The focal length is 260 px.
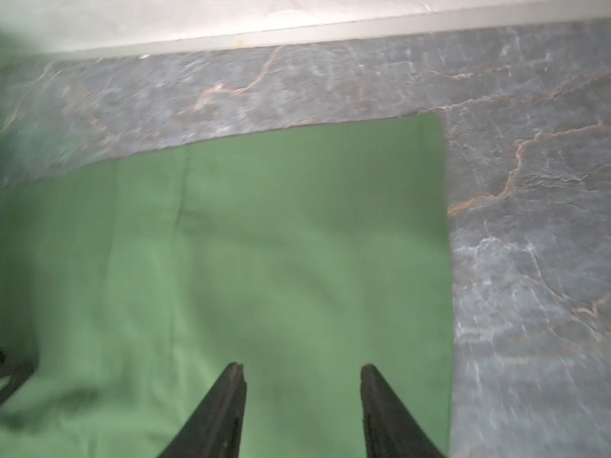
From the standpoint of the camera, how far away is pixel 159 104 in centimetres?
27.8

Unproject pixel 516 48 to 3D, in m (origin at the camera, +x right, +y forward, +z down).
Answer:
(0.181, 0.221, -0.144)

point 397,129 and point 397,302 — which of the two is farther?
point 397,129

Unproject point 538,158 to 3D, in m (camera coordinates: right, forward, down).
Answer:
(0.184, 0.203, -0.052)

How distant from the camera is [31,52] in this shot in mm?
329

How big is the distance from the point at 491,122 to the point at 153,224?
0.318 metres

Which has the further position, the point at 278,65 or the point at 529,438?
the point at 278,65

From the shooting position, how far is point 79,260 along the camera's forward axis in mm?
262

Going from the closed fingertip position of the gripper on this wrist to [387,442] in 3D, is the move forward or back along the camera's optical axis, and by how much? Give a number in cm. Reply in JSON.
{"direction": "back", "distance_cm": 2.8}

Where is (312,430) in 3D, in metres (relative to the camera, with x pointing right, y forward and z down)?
(0.006, 0.199, 0.146)

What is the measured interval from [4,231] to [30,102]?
15.1 cm

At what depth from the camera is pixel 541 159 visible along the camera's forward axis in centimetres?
20.3

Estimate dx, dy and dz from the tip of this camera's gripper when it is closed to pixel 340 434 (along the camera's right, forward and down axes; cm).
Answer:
(2.7, 10.0, 9.6)

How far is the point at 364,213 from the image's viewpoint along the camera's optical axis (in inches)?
8.64

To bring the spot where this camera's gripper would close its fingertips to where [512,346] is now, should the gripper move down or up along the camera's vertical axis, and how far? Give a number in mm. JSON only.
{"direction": "down", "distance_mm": 28}

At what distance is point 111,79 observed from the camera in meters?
0.297

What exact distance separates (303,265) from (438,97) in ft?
0.593

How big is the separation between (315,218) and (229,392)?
0.161m

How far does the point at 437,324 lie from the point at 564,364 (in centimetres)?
8.4

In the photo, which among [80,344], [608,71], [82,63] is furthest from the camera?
[82,63]

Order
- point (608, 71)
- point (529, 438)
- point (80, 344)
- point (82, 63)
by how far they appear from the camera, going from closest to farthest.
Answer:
1. point (529, 438)
2. point (608, 71)
3. point (80, 344)
4. point (82, 63)

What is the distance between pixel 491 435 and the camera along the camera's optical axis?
0.589ft

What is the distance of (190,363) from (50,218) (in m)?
0.223

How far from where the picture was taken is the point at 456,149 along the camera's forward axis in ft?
0.706

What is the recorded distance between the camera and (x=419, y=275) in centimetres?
20.4

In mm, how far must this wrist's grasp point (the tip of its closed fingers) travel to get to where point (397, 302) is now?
130
